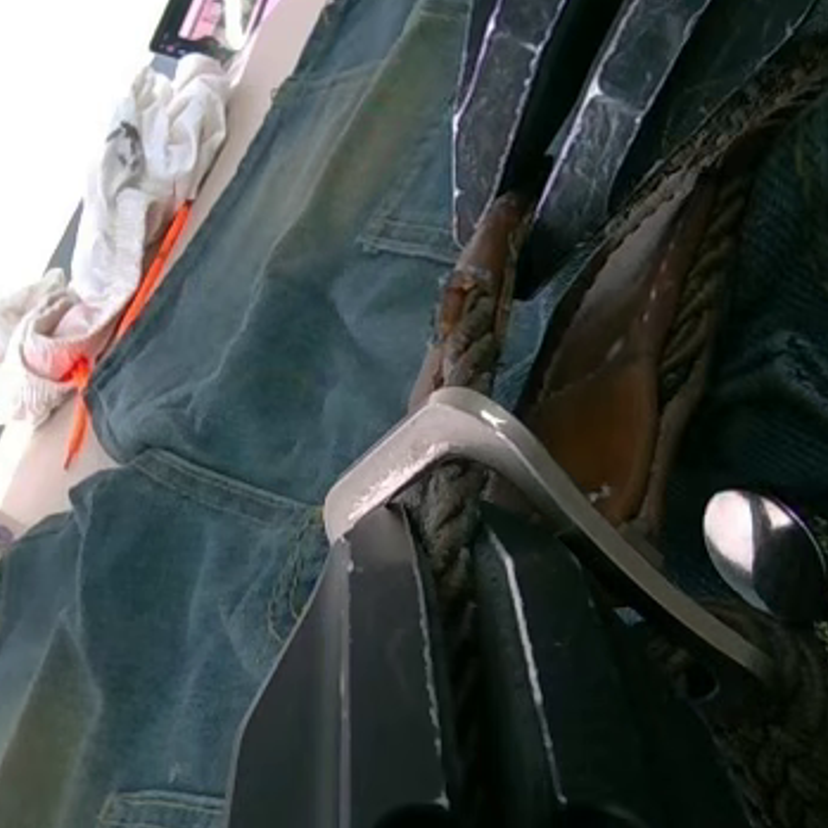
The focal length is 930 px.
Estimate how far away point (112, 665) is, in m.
0.285
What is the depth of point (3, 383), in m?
0.587
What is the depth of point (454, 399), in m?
0.093
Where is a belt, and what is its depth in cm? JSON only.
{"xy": [629, 359], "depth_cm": 10.3}
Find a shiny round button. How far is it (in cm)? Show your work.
Location: (765, 553)
Endpoints: (721, 492), (812, 620)
Size in the image = sqrt((812 - 721)^2 + (620 - 492)^2) = 157 px
Real size: about 1.7 cm
Depth = focal length * real size / size in the image = 930 * 1.7 / 157 = 10.1 cm
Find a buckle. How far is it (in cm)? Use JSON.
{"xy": [520, 470], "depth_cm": 8.9}
